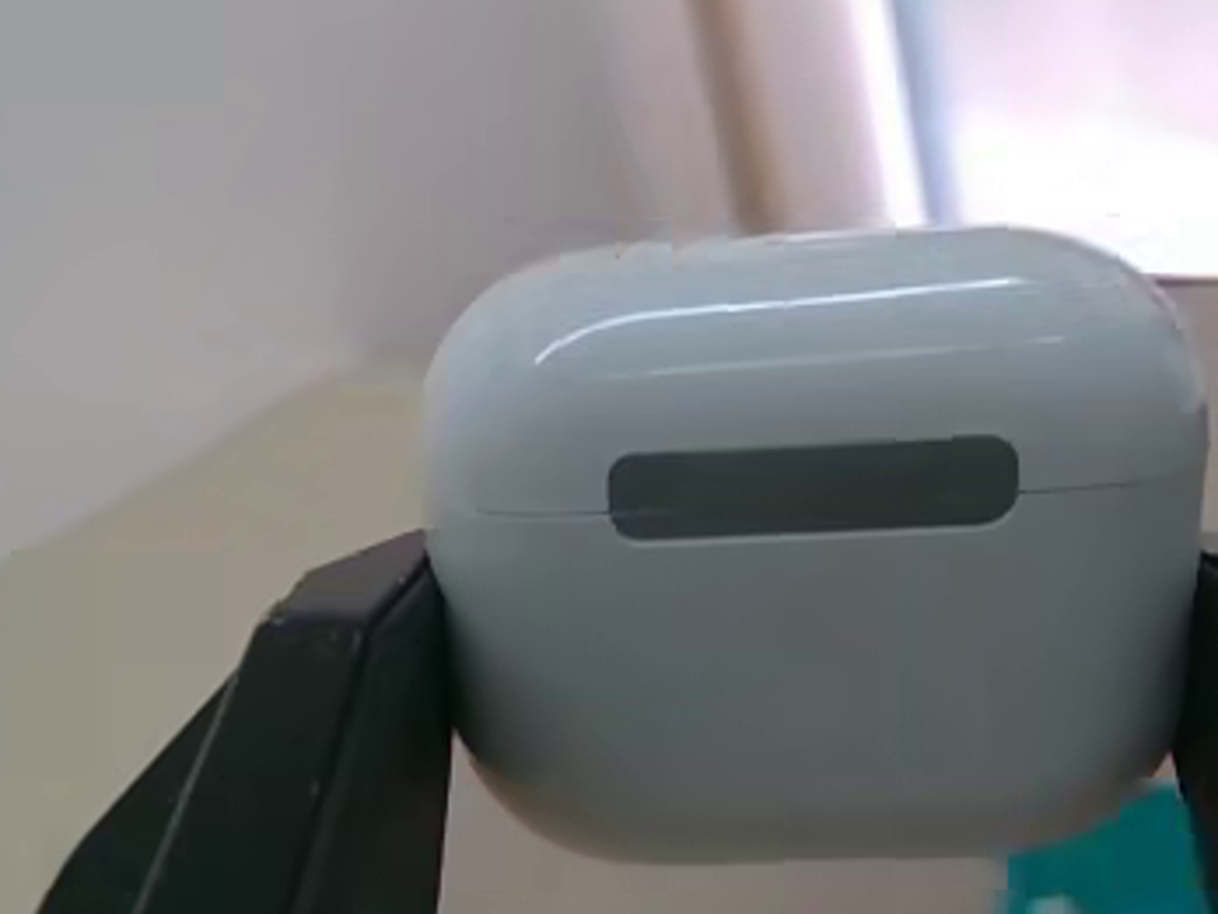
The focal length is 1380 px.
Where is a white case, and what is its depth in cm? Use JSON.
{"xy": [817, 523], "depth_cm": 8.6}
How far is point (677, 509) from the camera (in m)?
0.085
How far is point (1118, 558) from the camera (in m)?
0.085
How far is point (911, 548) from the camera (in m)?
0.085
